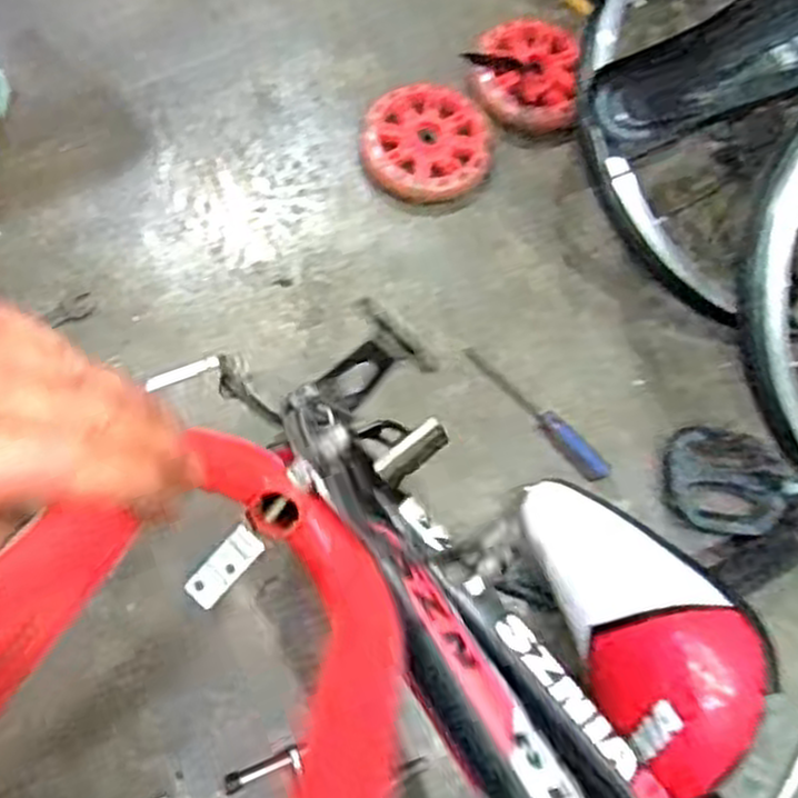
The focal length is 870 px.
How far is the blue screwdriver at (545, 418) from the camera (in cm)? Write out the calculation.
Opposite edges: (474, 349), (605, 479)
Physical size across the view ≈ 13.1 cm
Size in the image = √((605 − 474)² + (479 − 349)²) = 185 px
Distance from the camera = focal length × physical size / size in the image = 870 × 13.1 / 185 = 61.6 cm
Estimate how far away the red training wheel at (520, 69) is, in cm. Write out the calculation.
Opposite edges: (461, 56), (579, 56)
Physical size across the view ≈ 9.7 cm
Size in the image = 579 − 461 = 118 px
Distance from the camera = focal length × physical size / size in the image = 870 × 9.7 / 118 = 71.5 cm
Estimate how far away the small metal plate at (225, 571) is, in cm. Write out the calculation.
Opposite edges: (255, 534), (193, 601)
Physical size across the view ≈ 4.0 cm
Size in the image = √((255 − 193)² + (601 − 534)²) = 91 px
Distance from the camera = focal length × physical size / size in the image = 870 × 4.0 / 91 = 38.2 cm
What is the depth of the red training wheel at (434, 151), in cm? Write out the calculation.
Opposite edges: (358, 143), (493, 143)
Physical size across the view ≈ 10.7 cm
Size in the image = 493 − 358 = 135 px
Distance from the camera = focal length × physical size / size in the image = 870 × 10.7 / 135 = 69.0 cm
